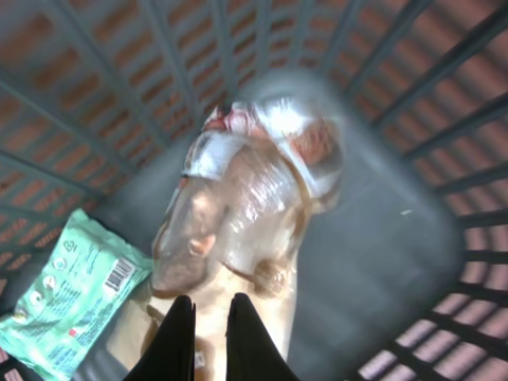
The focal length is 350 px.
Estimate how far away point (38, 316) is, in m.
0.273
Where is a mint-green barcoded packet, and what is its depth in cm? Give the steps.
Pixel: (96, 268)
Endpoints: (38, 276), (105, 325)
Apparent span = sqrt((105 - 38)^2 + (325 - 276)^2) = 83 px
Physical span ≈ 6.8 cm
Depth = focal length * physical span / apparent span = 350 * 6.8 / 83 = 28.7 cm
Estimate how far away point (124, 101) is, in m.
0.208
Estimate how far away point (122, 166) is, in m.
0.270
